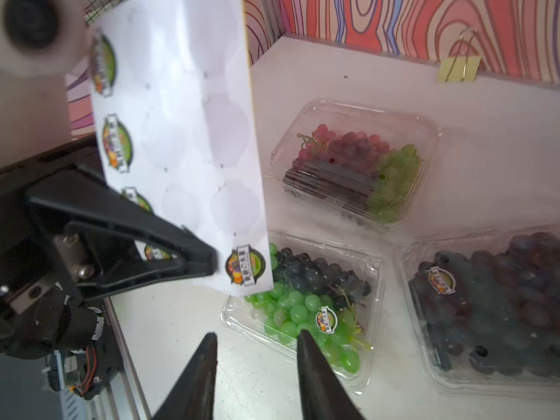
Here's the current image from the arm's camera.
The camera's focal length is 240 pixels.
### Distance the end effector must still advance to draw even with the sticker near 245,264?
27 millimeters more.

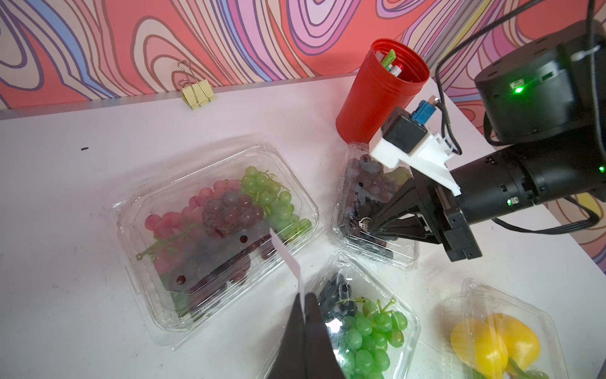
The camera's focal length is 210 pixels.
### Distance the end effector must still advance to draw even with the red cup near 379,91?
313 millimeters more.

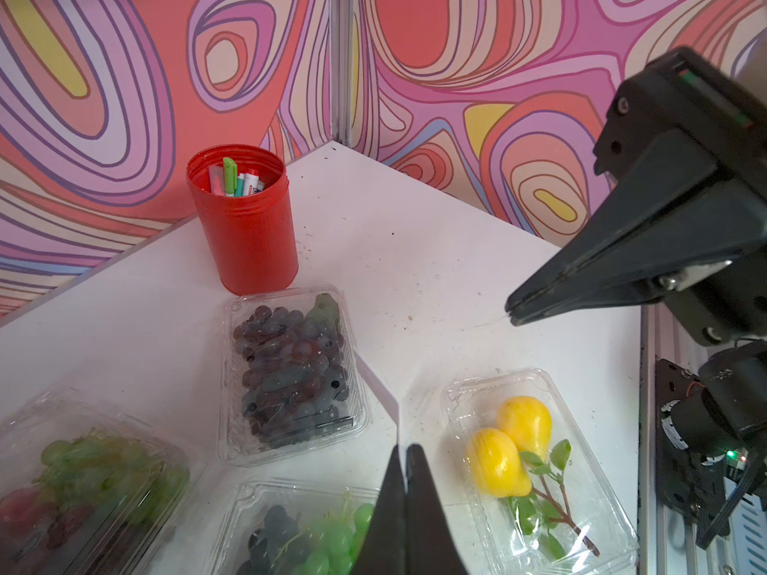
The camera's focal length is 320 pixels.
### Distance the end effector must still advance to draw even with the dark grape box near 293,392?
163 millimeters more.

